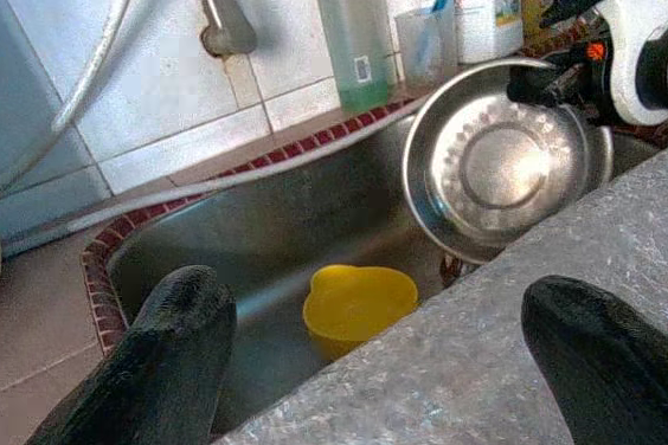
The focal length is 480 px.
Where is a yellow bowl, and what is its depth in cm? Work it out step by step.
Pixel: (353, 302)
Opposite edges: (308, 328), (397, 271)
Apparent size = √((397 − 308)² + (328 − 271)²) = 106 px
Actual size ≈ 9.9 cm
Depth = focal length × actual size / apparent size = 480 × 9.9 / 106 = 44.8 cm
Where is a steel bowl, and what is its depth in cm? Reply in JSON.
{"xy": [495, 136], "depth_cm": 41.3}
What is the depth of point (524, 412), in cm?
15.0
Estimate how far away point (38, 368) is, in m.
0.272
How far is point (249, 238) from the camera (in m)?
0.486
